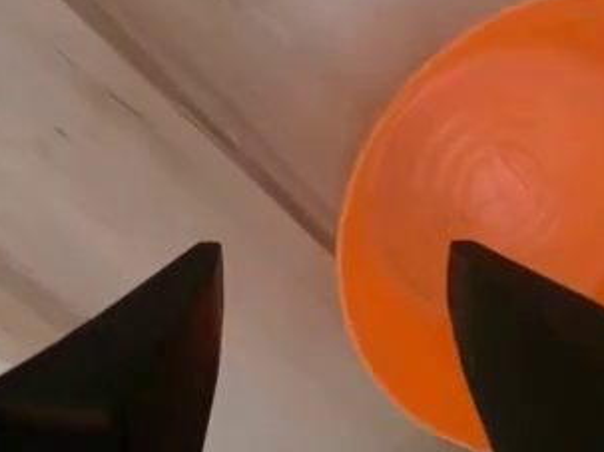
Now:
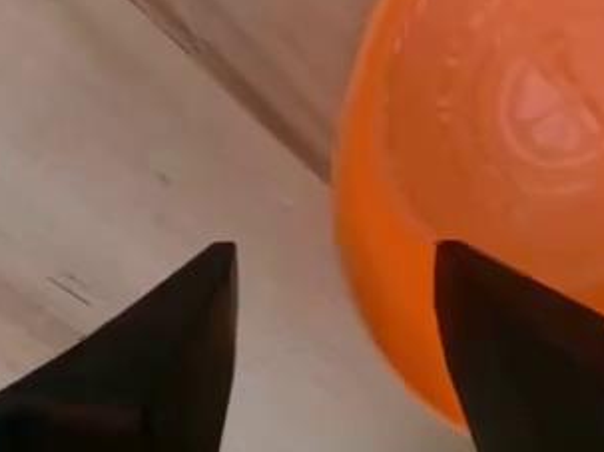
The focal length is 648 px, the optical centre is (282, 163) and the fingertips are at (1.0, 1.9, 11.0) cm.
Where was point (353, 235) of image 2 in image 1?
[348, 290]
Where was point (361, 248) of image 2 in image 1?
[353, 299]
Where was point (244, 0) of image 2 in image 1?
[273, 126]
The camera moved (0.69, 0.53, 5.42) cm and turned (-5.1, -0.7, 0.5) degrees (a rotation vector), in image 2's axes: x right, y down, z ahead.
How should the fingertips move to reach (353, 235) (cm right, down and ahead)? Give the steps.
Match in image 1: (348, 290)
Lens distortion: small
Corrected for the turn = (348, 290) rotated by (5.1, 0.7, -0.5) degrees = (356, 231)
Disparity in y = 231 − 235 = -4 px, too small to triangulate
Depth ≈ 12.8 cm
Right of the camera = (x − centre x) × depth / focal length = (353 − 282) × 12.8 / 648 = 1.4 cm
Down from the camera = (y − centre y) × depth / focal length = (235 − 163) × 12.8 / 648 = 1.4 cm
From the fingertips = (right, down, depth) − fingertips = (1.4, 1.4, 12.8) − (1.0, 1.9, 11.0) = (0.4, -0.5, 1.8) cm
Is that point where the fingertips would close? no
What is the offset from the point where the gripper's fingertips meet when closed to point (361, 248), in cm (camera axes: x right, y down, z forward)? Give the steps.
Match in image 1: (353, 299)
Lens distortion: small
Corrected for the turn = (353, 299) rotated by (5.1, 0.7, -0.5) degrees = (361, 239)
Disparity in y = 239 − 248 = -9 px, too small to triangulate
Depth ≈ 12.6 cm
Right of the camera = (x − centre x) × depth / focal length = (361 − 282) × 12.6 / 648 = 1.5 cm
Down from the camera = (y − centre y) × depth / focal length = (248 − 163) × 12.6 / 648 = 1.7 cm
From the fingertips = (right, down, depth) − fingertips = (1.5, 1.7, 12.6) − (1.0, 1.9, 11.0) = (0.5, -0.2, 1.6) cm
Is that point where the fingertips would close? no
